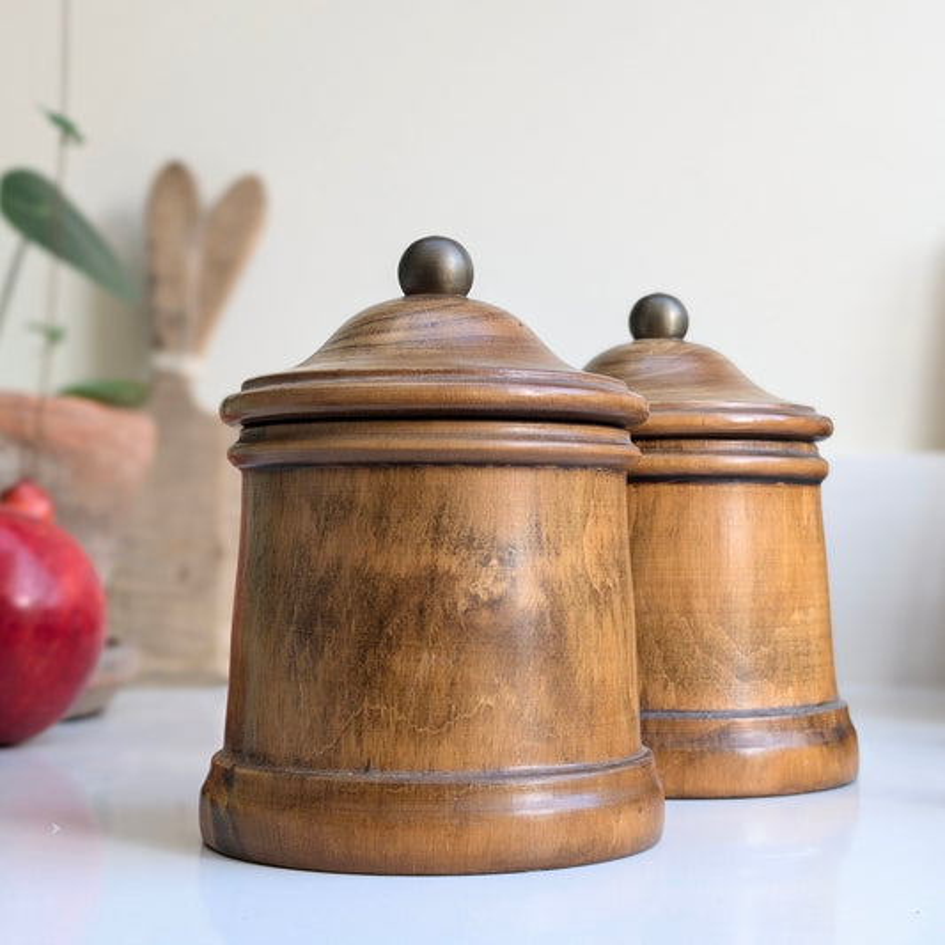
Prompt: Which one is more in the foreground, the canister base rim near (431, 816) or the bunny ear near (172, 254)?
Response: canister base rim

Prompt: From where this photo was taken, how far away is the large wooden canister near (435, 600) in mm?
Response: 632

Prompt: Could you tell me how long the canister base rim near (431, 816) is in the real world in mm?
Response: 124

